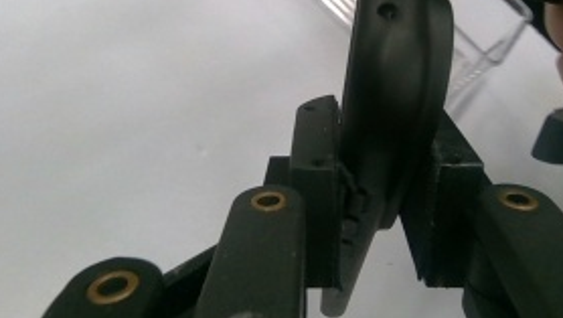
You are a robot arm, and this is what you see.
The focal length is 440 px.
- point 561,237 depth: 6.1 centimeters
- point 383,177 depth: 8.4 centimeters
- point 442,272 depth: 8.0 centimeters
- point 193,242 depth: 24.5 centimeters
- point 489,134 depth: 36.9 centimeters
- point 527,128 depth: 39.1 centimeters
